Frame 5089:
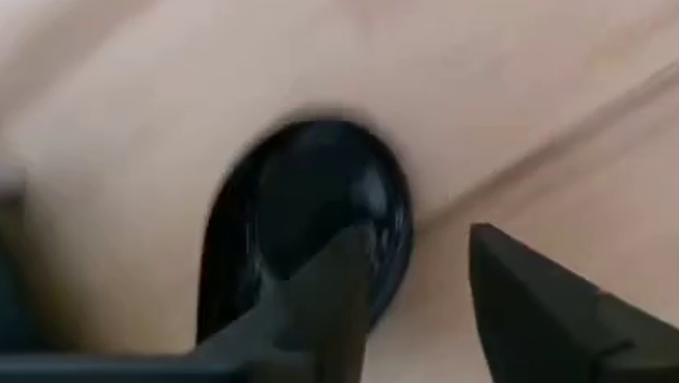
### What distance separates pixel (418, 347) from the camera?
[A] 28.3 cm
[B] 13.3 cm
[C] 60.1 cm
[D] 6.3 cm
B

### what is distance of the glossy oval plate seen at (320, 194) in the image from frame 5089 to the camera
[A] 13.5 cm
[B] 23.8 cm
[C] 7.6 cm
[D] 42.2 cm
A

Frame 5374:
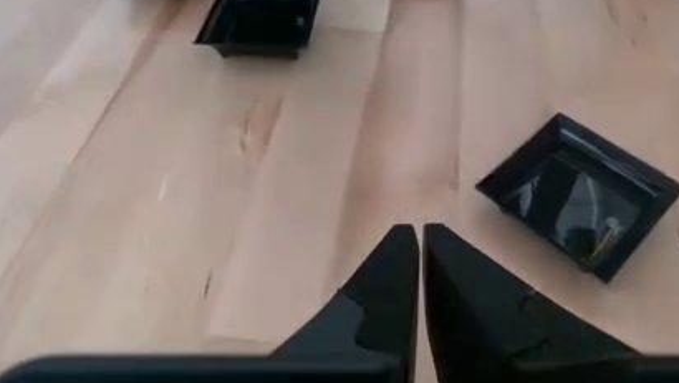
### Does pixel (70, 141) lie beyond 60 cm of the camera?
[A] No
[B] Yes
A

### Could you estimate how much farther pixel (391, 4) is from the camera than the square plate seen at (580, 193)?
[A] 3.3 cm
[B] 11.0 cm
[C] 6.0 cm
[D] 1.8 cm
B

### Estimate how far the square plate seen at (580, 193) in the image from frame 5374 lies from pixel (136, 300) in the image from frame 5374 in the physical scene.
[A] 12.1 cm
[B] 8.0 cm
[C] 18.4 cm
C

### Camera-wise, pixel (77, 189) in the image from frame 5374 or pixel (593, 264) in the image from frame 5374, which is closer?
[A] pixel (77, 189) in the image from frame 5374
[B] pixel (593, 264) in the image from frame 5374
B

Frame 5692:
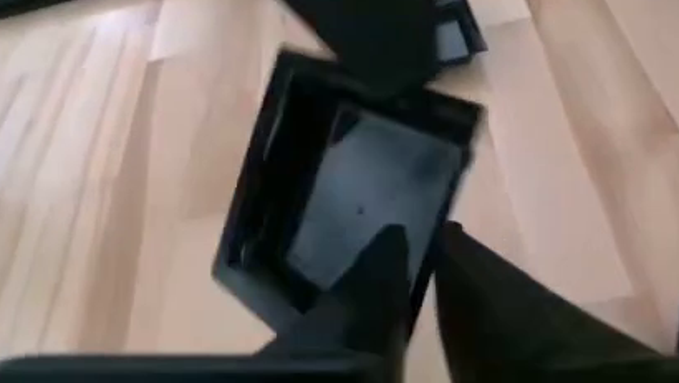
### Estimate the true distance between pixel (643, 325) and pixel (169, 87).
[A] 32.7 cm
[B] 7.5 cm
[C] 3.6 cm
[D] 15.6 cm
A

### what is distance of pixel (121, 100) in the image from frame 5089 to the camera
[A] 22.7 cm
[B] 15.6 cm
B

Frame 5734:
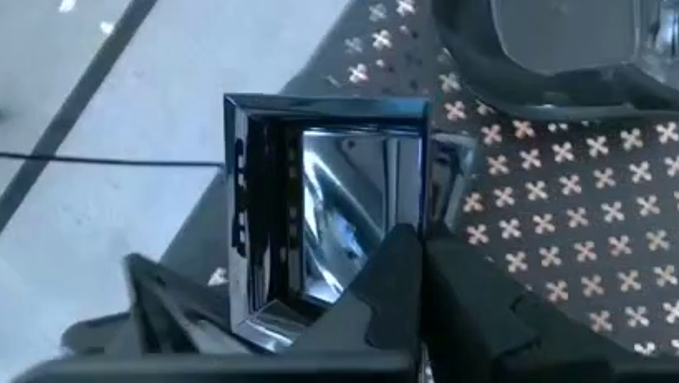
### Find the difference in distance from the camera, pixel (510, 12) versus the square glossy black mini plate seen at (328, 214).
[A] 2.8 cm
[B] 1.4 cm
A

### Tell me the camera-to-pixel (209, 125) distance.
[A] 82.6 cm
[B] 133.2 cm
B

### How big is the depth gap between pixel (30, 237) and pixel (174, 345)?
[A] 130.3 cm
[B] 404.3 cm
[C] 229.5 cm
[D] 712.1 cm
A

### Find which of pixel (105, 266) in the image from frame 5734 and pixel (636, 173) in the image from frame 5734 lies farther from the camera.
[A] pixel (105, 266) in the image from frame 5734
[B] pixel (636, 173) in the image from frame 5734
A

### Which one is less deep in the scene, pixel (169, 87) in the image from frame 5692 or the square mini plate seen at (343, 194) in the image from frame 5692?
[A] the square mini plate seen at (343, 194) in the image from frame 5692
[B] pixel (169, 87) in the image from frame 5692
A

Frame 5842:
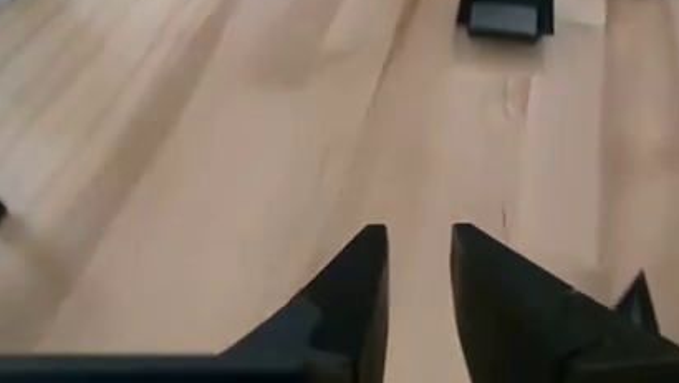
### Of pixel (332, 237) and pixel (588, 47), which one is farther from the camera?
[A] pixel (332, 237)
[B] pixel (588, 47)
B

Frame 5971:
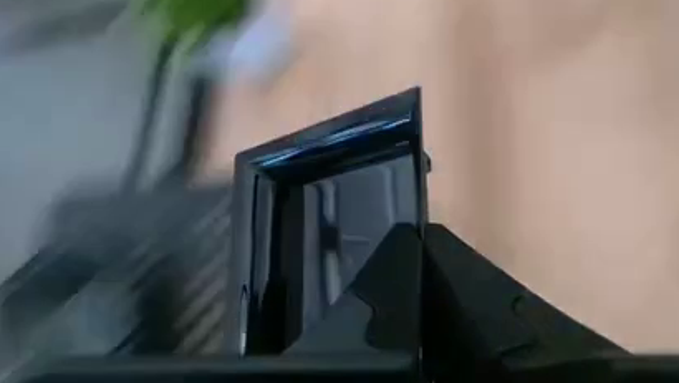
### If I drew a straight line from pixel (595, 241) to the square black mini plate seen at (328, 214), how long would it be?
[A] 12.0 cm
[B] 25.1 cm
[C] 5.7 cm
B

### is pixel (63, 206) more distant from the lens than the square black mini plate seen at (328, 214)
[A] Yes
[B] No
A

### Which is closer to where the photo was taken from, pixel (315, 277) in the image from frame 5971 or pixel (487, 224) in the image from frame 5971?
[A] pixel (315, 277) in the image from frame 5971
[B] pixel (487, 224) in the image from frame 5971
A

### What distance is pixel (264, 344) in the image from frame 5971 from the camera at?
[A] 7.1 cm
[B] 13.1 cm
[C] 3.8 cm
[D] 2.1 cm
B

